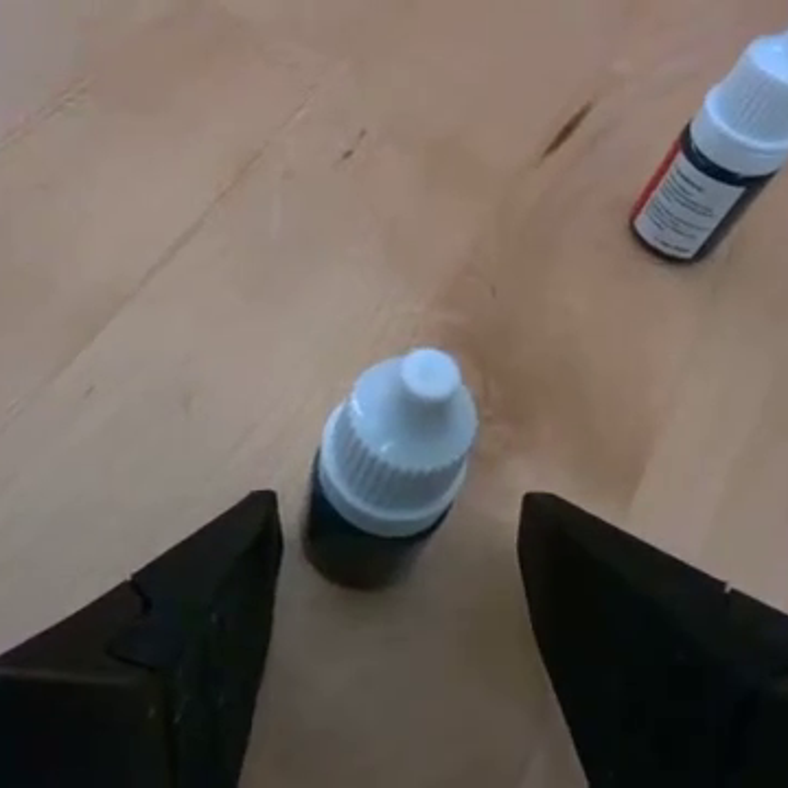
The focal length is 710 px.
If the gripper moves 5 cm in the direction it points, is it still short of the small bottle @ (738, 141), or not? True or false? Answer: false
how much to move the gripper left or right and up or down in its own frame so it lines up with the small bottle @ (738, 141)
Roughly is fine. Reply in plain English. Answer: Aligning the claw with the small bottle @ (738, 141) in the end effector's frame takes 0.06 m right and 0.06 m up.
